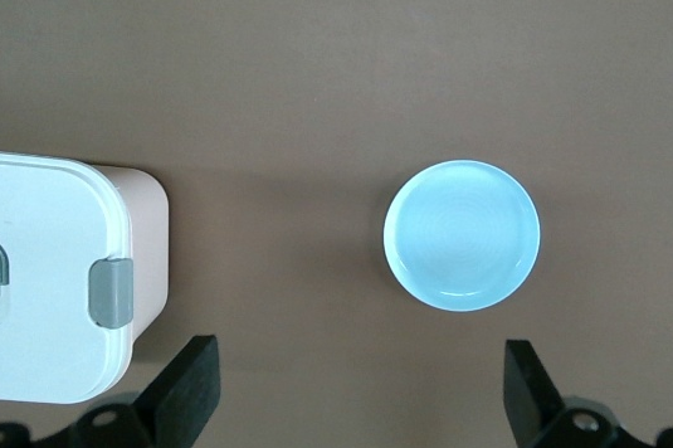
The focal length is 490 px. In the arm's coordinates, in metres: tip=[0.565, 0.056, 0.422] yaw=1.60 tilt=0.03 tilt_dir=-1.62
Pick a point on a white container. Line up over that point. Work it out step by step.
White container: pixel (81, 230)
Spot straight below the gripper: (398, 182)
Gap right in the image ≈ -0.287 m
Gap up in the image ≈ -0.022 m
Image right, in the arm's axes = (cos(yaw), sin(yaw)) = (cos(1.60), sin(1.60)) = (-0.029, 1.000)
Image up, in the arm's axes = (-sin(yaw), cos(yaw)) = (-1.000, -0.029)
Move = gap right × image right + gap up × image up = -0.287 × (-0.029, 1.000) + (-0.022) × (-1.000, -0.029) = (0.030, -0.286) m
New position = tip + move = (0.565, 0.056) + (0.030, -0.286) = (0.595, -0.230) m
Distance to move = √(0.030² + (-0.286)²) = 0.288 m
Already lined up (within 0.02 m)? 0.288 ≥ 0.02, so no
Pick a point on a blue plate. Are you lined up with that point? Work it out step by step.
Blue plate: pixel (461, 227)
Spot straight below the gripper: (398, 182)
Gap right in the image ≈ 0.075 m
Gap up in the image ≈ -0.053 m
Image right, in the arm's axes = (cos(yaw), sin(yaw)) = (cos(1.60), sin(1.60)) = (-0.029, 1.000)
Image up, in the arm's axes = (-sin(yaw), cos(yaw)) = (-1.000, -0.029)
Move = gap right × image right + gap up × image up = 0.075 × (-0.029, 1.000) + (-0.053) × (-1.000, -0.029) = (0.051, 0.077) m
New position = tip + move = (0.565, 0.056) + (0.051, 0.077) = (0.616, 0.133) m
Distance to move = √(0.051² + 0.077²) = 0.092 m
Lined up (within 0.02 m)? 0.092 ≥ 0.02, so no
